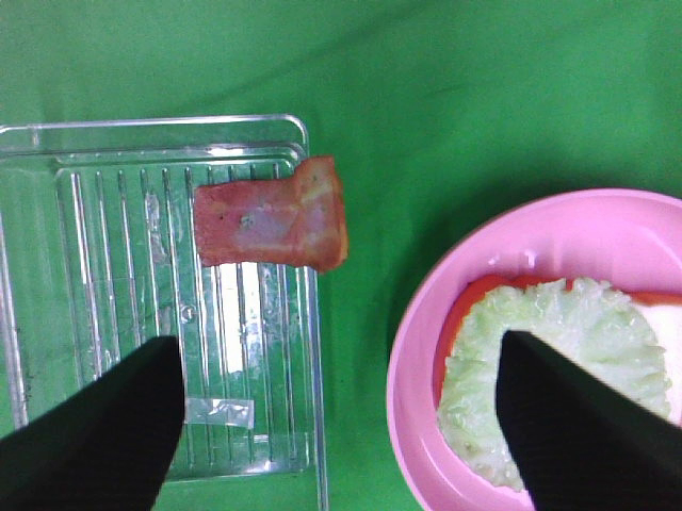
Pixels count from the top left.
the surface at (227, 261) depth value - 27 centimeters
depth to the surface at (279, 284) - 28 centimeters
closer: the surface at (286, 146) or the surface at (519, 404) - the surface at (519, 404)
